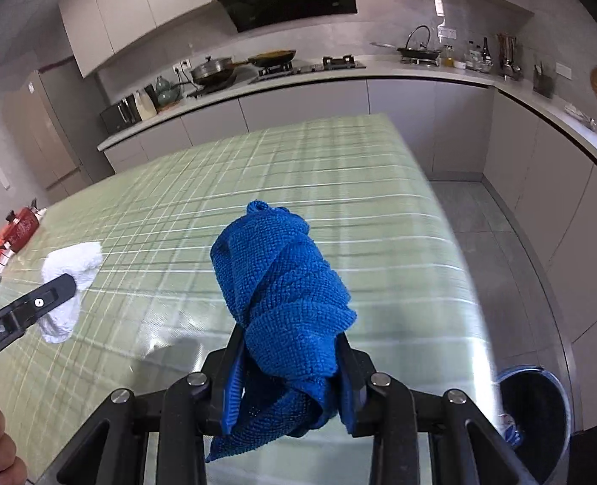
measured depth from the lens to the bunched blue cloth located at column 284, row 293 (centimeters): 9.5
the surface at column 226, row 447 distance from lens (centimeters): 7.0
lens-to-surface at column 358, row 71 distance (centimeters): 121.1
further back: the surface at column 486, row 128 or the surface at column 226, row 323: surface at column 486, row 128
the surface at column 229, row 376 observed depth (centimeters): 7.3
